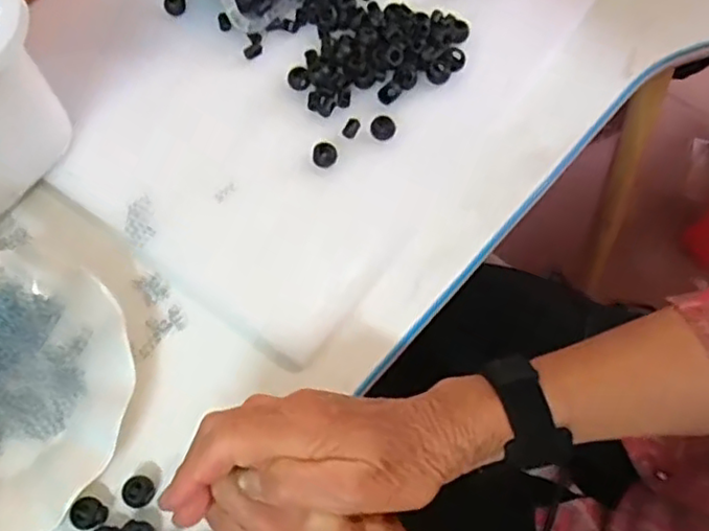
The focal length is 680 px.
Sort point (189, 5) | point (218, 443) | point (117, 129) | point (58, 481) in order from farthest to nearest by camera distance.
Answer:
point (189, 5), point (117, 129), point (58, 481), point (218, 443)

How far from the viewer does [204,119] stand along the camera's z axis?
0.505 m

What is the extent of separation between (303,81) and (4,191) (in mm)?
225

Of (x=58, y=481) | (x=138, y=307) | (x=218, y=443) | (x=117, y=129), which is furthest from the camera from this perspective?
(x=117, y=129)

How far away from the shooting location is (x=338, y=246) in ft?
1.509

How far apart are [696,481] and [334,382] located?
0.224 metres

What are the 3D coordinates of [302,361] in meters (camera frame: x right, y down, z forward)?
(-0.033, 0.060, 0.430)

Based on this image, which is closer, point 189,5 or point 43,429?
point 43,429

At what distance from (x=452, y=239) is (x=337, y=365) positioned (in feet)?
0.390

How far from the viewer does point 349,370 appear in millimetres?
426

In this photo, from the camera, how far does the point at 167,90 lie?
20.47 inches

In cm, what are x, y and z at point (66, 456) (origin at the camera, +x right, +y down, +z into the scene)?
(-16.7, 11.0, 39.6)

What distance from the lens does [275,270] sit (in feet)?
1.487

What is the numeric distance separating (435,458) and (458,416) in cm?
2.4

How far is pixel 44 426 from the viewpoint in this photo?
41.2 cm

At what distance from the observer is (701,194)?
4.118 ft

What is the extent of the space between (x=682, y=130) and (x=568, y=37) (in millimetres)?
908

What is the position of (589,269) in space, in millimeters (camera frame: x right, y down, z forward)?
(368, 6, 1073)

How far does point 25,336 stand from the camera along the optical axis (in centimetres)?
43.2

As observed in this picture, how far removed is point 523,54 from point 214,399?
0.345 meters

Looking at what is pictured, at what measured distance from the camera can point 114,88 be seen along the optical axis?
0.531 metres

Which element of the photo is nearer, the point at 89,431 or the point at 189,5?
the point at 89,431
